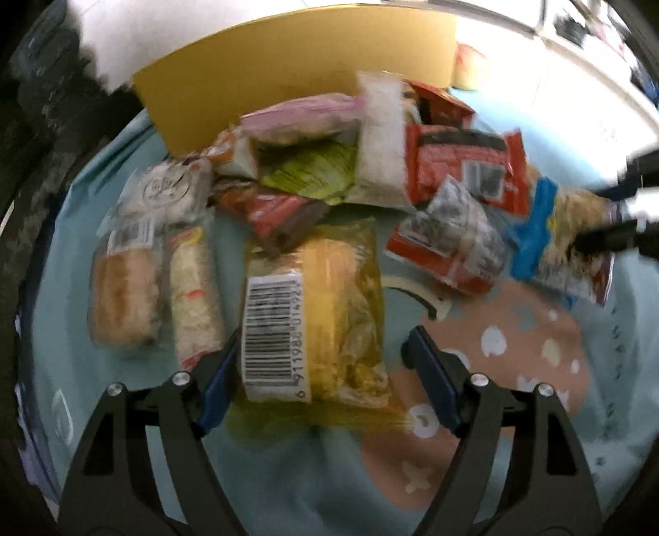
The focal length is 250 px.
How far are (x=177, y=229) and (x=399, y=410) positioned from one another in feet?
0.606

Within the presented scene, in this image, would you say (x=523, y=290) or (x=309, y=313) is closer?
(x=309, y=313)

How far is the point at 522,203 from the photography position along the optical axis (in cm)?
12.4

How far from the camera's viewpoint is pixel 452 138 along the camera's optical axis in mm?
138

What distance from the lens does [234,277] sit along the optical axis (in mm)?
153

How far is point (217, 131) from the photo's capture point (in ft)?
0.616

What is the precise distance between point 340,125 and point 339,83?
93 mm

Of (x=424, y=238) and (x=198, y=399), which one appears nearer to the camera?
(x=198, y=399)

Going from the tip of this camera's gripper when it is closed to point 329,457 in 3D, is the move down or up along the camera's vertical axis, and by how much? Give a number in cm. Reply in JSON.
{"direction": "down", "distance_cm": 5.8}

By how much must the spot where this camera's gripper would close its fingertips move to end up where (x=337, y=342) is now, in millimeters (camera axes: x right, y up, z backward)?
(4, 2, 31)

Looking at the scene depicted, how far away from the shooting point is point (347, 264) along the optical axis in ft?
0.384

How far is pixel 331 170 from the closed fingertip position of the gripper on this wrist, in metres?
0.096

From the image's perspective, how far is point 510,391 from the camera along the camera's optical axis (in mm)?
63

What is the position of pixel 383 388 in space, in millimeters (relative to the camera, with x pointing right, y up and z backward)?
(26, -60, -108)

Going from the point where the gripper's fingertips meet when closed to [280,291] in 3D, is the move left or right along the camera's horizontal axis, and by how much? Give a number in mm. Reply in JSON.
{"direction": "left", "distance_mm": 21}

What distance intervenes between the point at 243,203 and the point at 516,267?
7.08 inches

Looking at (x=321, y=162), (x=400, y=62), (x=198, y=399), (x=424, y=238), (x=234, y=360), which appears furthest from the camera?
(x=400, y=62)

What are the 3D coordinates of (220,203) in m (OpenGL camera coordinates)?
(-0.075, 0.041, -0.162)

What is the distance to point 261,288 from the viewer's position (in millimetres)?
111

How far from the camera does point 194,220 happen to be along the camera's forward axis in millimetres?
164

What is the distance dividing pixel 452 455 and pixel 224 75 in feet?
0.957

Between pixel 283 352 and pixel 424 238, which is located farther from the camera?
pixel 424 238

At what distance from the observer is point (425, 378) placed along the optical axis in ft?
0.295

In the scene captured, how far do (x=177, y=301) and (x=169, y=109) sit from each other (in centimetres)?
15.7

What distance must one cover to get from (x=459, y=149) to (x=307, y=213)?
10.6 centimetres

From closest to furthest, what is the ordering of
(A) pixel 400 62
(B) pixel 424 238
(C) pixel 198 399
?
(C) pixel 198 399
(B) pixel 424 238
(A) pixel 400 62

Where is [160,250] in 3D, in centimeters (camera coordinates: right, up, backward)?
(-10.3, 0.7, -13.0)
